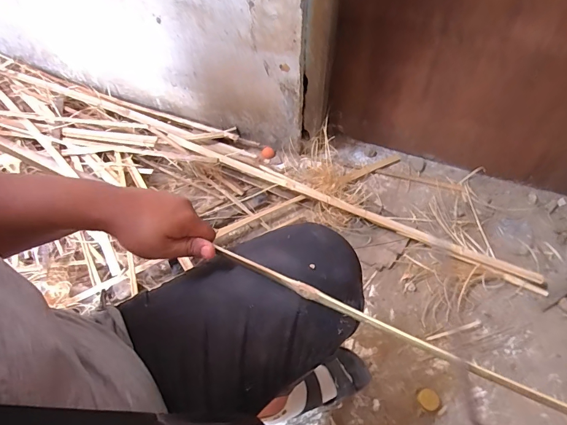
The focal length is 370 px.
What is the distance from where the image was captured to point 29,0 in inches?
43.23

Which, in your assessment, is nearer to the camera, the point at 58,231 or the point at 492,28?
the point at 58,231

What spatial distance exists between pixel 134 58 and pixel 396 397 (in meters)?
1.14

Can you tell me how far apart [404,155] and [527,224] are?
14.66 inches

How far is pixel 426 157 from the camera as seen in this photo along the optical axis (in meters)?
1.11

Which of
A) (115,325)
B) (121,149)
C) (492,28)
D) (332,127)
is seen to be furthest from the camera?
(332,127)

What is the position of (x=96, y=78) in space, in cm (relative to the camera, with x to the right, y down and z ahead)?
(-62.4, -44.6, 122.3)

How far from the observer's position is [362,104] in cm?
110.0

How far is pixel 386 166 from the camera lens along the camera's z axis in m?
1.11

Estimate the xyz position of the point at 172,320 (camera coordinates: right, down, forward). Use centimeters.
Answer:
(-13.2, 12.8, 43.6)

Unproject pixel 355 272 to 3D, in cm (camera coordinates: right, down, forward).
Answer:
(8.9, 7.4, 45.6)

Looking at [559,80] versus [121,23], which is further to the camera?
[121,23]

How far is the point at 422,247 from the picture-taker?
93.4cm

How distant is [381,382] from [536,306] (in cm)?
40.3

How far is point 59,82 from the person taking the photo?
1272mm

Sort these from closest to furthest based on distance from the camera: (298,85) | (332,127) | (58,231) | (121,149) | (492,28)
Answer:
(58,231) < (492,28) < (298,85) < (121,149) < (332,127)

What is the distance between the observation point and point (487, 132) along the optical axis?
99.6cm

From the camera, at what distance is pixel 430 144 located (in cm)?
107.3

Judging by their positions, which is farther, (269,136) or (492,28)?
(269,136)

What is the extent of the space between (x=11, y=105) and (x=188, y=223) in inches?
45.61

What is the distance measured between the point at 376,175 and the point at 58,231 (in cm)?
86.7

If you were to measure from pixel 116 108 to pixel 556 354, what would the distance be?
134.2 centimetres

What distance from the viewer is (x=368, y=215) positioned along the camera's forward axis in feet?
3.23
